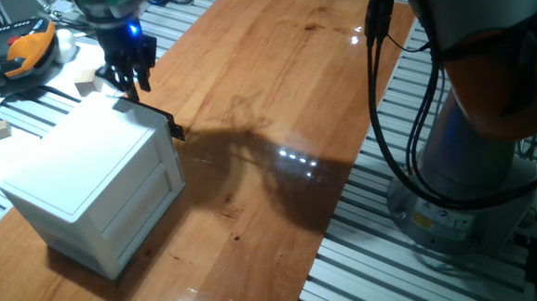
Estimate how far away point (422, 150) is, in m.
0.71
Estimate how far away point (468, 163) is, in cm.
65.5
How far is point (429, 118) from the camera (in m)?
0.71
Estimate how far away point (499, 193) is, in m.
0.66
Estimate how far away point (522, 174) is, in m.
0.67
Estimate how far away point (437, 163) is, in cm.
68.0
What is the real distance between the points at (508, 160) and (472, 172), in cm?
5.7
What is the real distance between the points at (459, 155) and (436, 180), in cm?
5.5
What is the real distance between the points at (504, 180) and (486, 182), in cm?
3.0
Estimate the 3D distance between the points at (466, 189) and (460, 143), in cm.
7.3
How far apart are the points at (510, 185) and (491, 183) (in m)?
0.04
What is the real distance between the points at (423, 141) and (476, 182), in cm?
10.3
